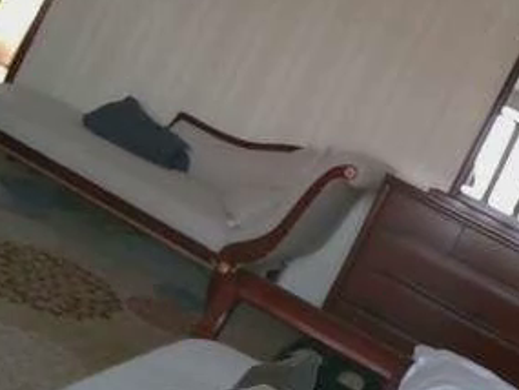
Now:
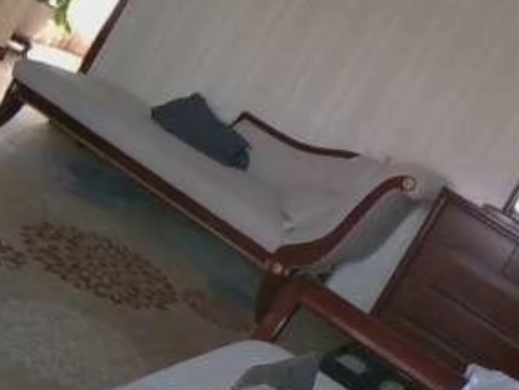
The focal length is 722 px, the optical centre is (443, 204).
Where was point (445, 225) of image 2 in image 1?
[391, 211]
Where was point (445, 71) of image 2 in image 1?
[382, 58]
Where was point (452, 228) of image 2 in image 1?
[398, 214]
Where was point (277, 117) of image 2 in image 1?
[215, 115]
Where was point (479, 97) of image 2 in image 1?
[418, 81]
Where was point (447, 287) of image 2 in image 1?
[398, 273]
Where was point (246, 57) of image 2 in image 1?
[178, 56]
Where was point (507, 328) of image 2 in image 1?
[460, 310]
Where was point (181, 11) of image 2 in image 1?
[107, 13]
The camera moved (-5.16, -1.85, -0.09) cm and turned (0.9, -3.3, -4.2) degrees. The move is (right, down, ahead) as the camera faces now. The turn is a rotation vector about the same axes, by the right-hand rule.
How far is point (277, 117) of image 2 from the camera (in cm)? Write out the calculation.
Same point in image 1: (215, 115)
Lens distortion: small
Corrected for the turn = (215, 115) rotated by (-0.9, 3.3, 4.2) degrees = (267, 113)
Parallax in x = 267 - 277 = -10 px
Pixels from centre = 267 - 443 = -176 px
Depth = (focal length * move right - pixels from centre * move ahead) / parallax = (722 * (-5.16) - (-176) * (-0.09)) / (-10) = (-3725.52 - 15.84) / (-10) = -3741.36 / (-10) = 374.1 cm
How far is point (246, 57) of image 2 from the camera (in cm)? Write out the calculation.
Same point in image 1: (178, 56)
Lens distortion: small
Corrected for the turn = (178, 56) rotated by (-0.9, 3.3, 4.2) degrees = (236, 53)
Parallax in x = 236 - 246 = -10 px
Pixels from centre = 236 - 443 = -207 px
Depth = (focal length * move right - pixels from centre * move ahead) / parallax = (722 * (-5.16) - (-207) * (-0.09)) / (-10) = (-3725.52 - 18.63) / (-10) = -3744.15 / (-10) = 374.4 cm
